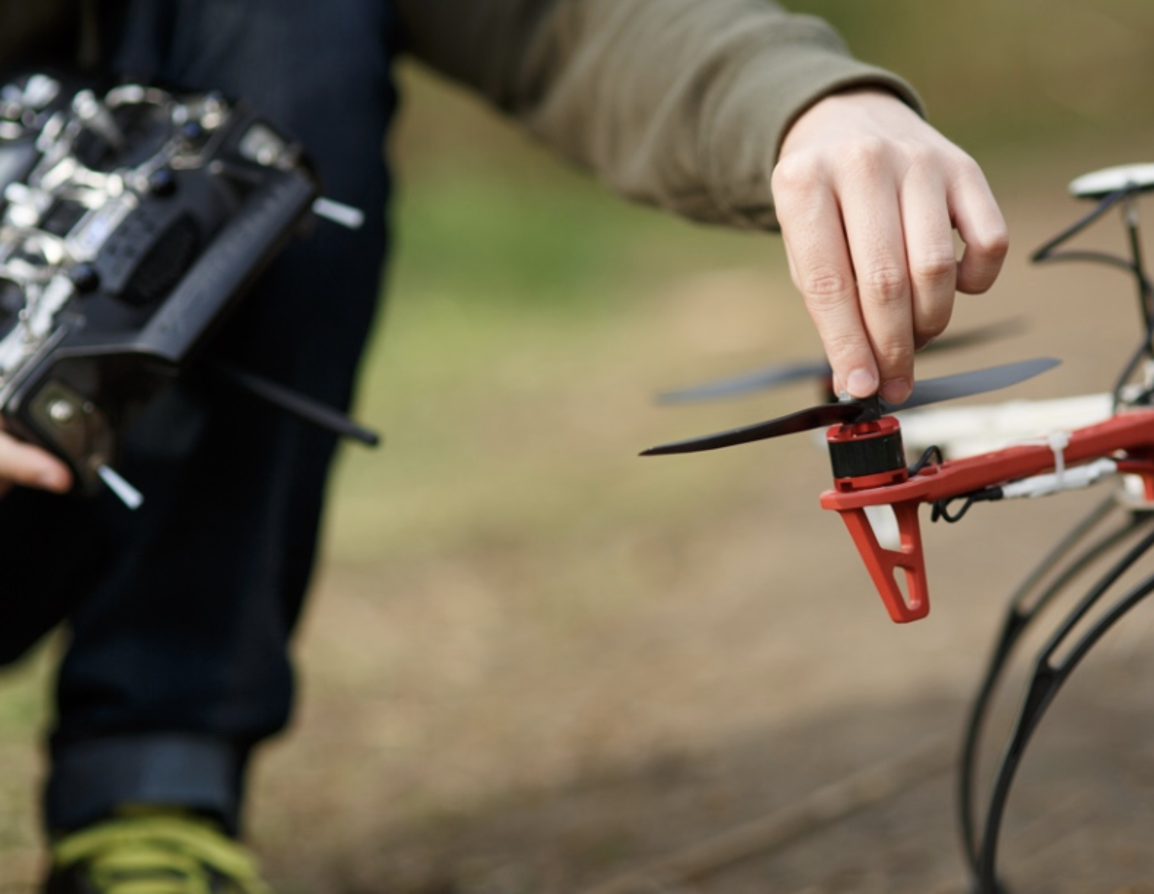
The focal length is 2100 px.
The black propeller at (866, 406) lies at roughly 794 millimetres from the camera.
